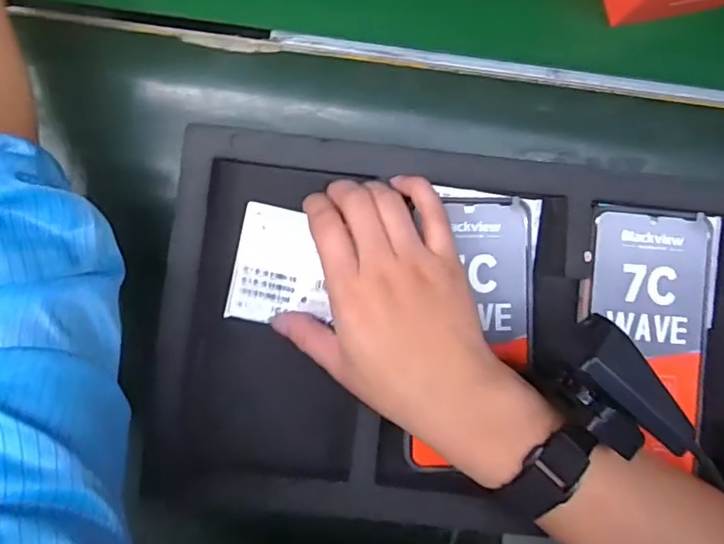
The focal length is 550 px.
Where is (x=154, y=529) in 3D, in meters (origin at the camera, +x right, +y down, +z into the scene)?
(-0.135, 0.164, 0.390)

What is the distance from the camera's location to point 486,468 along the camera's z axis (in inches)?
11.19

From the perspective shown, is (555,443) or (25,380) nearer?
(25,380)

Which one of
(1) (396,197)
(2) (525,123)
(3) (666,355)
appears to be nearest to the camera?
(1) (396,197)

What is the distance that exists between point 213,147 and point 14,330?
0.144 meters

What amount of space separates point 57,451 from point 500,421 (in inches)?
7.58

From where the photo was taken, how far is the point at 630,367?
27.3 centimetres

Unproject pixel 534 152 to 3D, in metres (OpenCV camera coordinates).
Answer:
(0.128, -0.089, 0.395)

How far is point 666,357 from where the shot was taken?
1.140 ft

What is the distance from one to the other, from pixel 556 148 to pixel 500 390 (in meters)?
0.201

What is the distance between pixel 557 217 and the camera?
34.2 centimetres

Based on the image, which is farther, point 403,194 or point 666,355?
point 666,355

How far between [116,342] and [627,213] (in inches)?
11.88

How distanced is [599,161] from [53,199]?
1.164ft

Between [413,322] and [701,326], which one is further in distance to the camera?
[701,326]

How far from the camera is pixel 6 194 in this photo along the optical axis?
0.783 feet

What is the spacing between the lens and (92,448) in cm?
24.1

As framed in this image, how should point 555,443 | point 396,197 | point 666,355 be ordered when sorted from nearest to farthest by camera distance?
1. point 555,443
2. point 396,197
3. point 666,355

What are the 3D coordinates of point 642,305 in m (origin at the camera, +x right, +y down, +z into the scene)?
(0.174, 0.019, 0.344)

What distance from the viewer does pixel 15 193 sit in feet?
0.792

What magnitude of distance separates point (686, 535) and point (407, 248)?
0.191m

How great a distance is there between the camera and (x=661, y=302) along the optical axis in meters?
0.346

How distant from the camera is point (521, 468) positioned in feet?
0.920
